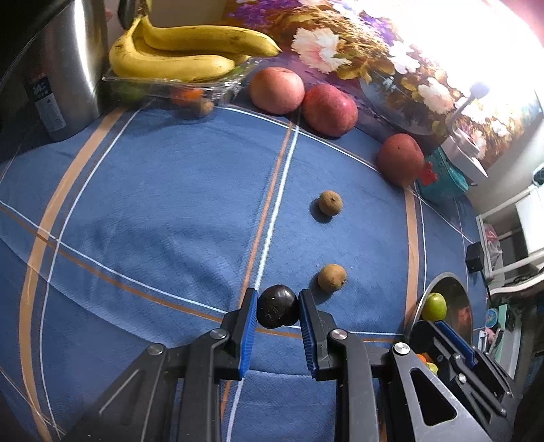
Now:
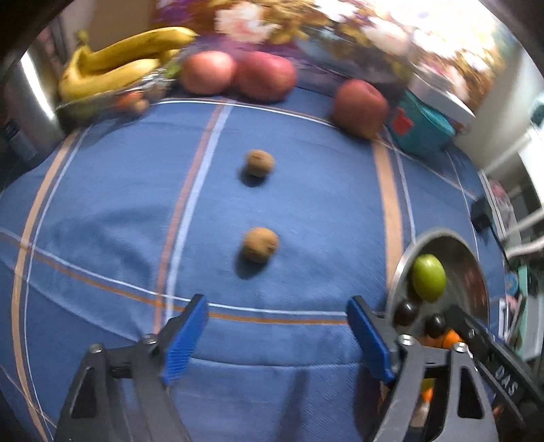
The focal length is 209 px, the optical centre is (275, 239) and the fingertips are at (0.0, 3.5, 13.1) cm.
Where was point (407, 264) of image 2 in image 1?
[425, 300]
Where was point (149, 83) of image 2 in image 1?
[225, 85]
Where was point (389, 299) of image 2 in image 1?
[409, 326]
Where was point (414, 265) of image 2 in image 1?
[427, 300]
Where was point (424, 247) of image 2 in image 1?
[434, 286]
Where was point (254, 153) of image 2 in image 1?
[330, 194]
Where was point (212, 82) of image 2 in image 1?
[283, 103]
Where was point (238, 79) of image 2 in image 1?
[304, 106]
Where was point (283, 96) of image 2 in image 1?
[343, 134]
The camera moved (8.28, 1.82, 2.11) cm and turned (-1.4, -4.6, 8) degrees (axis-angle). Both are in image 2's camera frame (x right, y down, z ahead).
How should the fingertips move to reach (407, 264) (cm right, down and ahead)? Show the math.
Match in image 1: (425, 300)
Lens distortion: too large to triangulate
Depth: about 15.5 cm
Right of the camera: about 11.5 cm
Down from the camera: about 2.2 cm
From the fingertips = (right, down, depth) - fingertips = (11.5, 2.2, 15.5) - (0.0, 3.5, 13.1) = (11.5, -1.3, 2.4) cm
Is that point where the fingertips would close? no
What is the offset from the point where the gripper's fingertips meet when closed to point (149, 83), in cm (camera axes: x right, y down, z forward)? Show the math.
Match in image 1: (225, 85)
Lens distortion: too large to triangulate
Depth: about 15.1 cm
Right of the camera: about -14.1 cm
Down from the camera: about -17.5 cm
From the fingertips = (right, down, depth) - fingertips = (-14.1, -17.5, 15.1) - (0.0, 3.5, 13.1) = (-14.1, -21.0, 2.0) cm
Is that point where the fingertips would close? no
